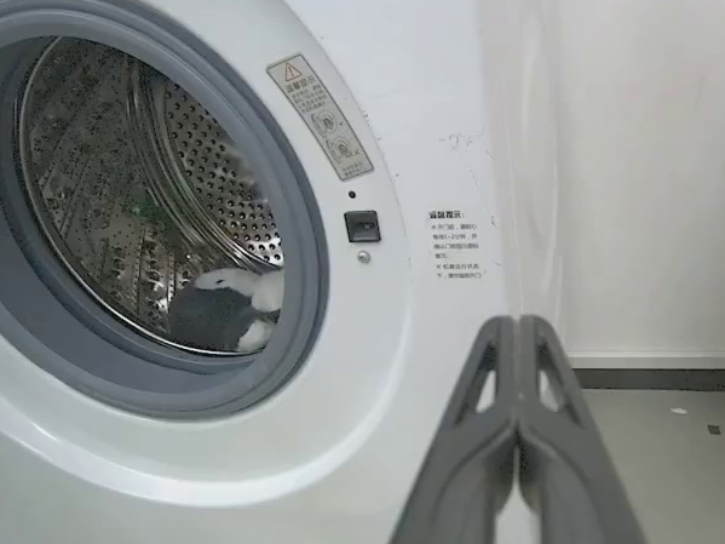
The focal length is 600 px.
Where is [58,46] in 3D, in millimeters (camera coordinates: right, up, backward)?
(-246, 186, -568)

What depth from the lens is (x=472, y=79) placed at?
1.095ft

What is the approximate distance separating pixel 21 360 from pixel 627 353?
790 mm

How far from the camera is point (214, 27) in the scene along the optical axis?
0.402 m

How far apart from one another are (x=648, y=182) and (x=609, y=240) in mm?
105

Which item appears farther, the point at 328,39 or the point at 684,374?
the point at 684,374

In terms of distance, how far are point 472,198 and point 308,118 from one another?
119 millimetres

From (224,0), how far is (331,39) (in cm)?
7.9

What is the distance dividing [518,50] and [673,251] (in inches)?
20.53

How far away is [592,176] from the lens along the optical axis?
0.823 m

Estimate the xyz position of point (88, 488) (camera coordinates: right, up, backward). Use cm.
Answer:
(-25.2, -20.4, -62.0)

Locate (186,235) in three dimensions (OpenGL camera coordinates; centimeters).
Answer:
(-18.6, 3.9, -71.9)

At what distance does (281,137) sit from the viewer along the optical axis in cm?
42.0

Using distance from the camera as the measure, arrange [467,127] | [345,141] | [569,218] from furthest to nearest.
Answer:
[569,218] → [345,141] → [467,127]

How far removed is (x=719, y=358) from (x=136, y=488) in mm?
807

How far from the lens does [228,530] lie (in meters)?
0.575

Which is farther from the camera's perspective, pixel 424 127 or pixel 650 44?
pixel 650 44

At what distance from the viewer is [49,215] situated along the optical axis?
653 mm

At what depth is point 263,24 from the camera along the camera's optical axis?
0.388m

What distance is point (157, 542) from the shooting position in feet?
2.043

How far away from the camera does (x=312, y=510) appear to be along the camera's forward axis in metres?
0.524

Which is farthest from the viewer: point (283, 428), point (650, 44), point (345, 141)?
point (650, 44)
